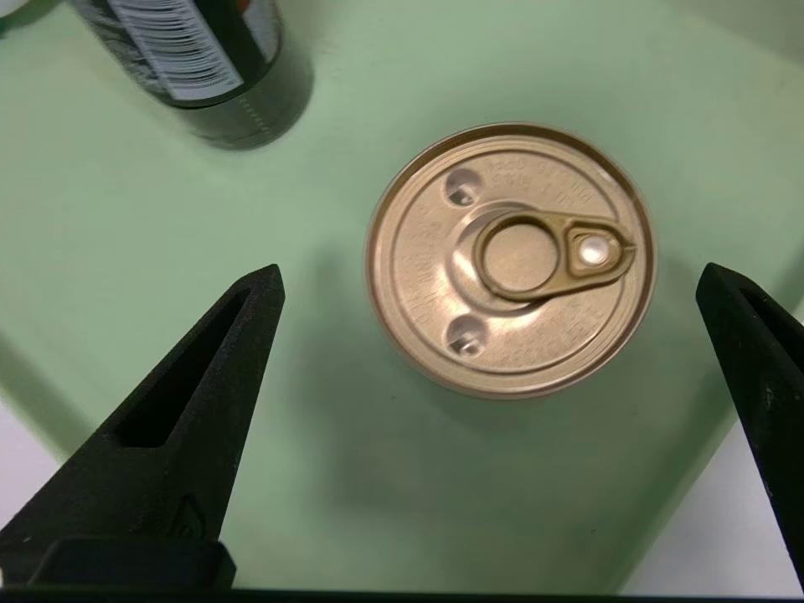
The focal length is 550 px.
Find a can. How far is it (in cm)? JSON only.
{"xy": [512, 259], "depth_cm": 12.4}
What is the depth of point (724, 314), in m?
0.106
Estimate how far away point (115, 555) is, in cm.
5.5
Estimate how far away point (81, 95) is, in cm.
20.0
